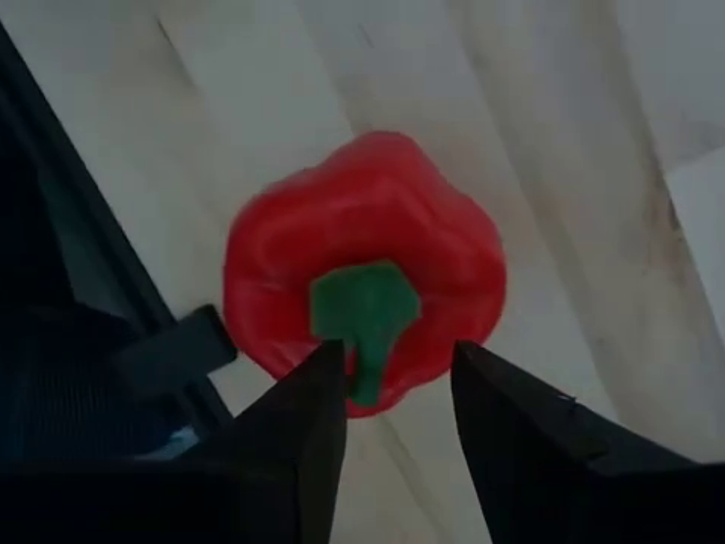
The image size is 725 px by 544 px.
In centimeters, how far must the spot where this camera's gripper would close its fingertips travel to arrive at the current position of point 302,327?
2.7

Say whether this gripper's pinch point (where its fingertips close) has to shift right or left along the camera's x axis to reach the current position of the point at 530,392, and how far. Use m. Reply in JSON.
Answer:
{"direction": "right", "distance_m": 0.018}

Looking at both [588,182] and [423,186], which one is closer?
[423,186]

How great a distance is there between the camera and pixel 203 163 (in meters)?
0.188

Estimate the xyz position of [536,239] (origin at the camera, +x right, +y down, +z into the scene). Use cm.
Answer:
(6.4, -1.2, 18.2)

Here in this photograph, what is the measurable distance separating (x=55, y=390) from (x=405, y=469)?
0.548ft

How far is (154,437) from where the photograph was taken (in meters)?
0.222

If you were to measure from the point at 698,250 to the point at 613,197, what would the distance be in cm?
3.6

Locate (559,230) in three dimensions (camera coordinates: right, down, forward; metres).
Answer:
(0.072, -0.015, 0.180)

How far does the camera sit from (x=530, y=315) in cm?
18.9

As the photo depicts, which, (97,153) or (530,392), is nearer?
(530,392)

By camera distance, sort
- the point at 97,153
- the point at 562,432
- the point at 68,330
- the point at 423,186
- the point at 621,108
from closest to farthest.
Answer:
the point at 562,432 < the point at 423,186 < the point at 621,108 < the point at 97,153 < the point at 68,330

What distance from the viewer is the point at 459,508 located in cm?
21.4

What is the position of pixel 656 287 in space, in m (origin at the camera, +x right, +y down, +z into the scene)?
(0.108, 0.006, 0.182)

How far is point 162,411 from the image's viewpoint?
214 mm

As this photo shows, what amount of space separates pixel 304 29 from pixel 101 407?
7.30 inches

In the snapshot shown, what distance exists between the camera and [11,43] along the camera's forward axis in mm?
183

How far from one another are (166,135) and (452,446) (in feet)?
0.557

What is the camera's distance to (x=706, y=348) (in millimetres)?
185

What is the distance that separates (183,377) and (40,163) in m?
0.103

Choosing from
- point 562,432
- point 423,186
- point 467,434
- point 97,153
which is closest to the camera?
point 562,432

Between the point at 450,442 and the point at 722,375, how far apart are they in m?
0.107

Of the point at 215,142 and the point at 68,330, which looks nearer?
the point at 215,142

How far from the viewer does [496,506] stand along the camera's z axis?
0.272 feet

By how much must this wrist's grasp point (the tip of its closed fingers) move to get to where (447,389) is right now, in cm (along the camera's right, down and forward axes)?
(2.6, 2.8, 9.1)

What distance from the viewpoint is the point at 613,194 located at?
17.5cm

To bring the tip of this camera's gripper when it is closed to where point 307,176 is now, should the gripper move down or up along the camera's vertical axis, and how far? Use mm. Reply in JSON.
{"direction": "up", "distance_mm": 42}
